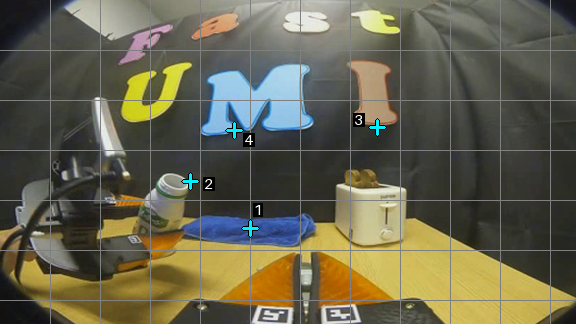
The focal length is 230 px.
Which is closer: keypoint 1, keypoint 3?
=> Keypoint 1, I think.
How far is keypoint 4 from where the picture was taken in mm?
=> Estimated at 663 millimetres.
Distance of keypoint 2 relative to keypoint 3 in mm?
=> Approximately 607 millimetres.
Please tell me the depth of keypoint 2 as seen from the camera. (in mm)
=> 673 millimetres from the camera.
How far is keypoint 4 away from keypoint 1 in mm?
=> roughly 329 millimetres
